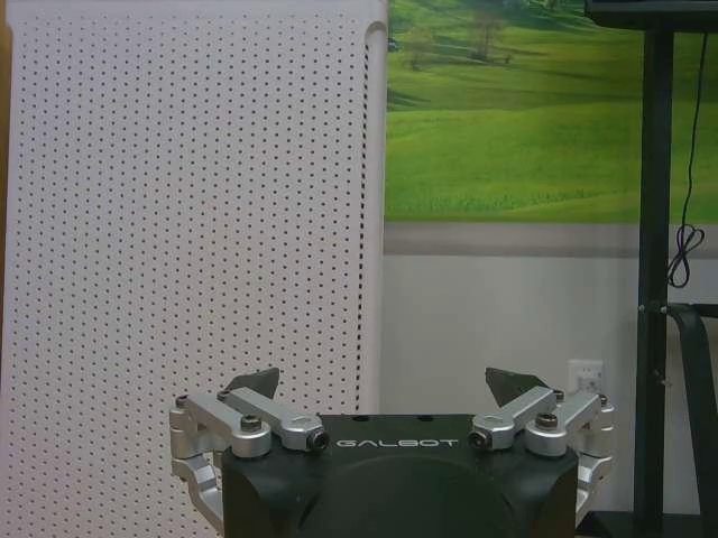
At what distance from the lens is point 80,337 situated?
2.065ft

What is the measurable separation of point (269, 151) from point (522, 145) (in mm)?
745

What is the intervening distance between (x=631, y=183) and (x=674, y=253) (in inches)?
8.16

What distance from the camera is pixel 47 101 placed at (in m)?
0.637

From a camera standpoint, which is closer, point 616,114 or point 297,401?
point 297,401

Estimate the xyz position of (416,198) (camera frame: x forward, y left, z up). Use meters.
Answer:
(1.129, -0.146, 0.199)

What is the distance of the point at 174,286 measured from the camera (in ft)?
2.040

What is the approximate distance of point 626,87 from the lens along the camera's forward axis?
1091 millimetres

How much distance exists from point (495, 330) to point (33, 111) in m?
1.019

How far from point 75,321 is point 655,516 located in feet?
3.935

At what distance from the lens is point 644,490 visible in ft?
3.147

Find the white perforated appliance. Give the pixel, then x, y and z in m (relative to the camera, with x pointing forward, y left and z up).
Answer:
(190, 225), at (0.622, 0.239, 0.072)

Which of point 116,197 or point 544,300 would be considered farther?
point 544,300

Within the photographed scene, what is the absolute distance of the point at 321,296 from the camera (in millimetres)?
611

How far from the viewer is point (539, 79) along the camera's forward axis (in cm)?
110.6

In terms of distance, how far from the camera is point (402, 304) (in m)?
1.134

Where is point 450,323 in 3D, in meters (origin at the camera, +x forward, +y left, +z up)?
(1.125, -0.231, -0.119)
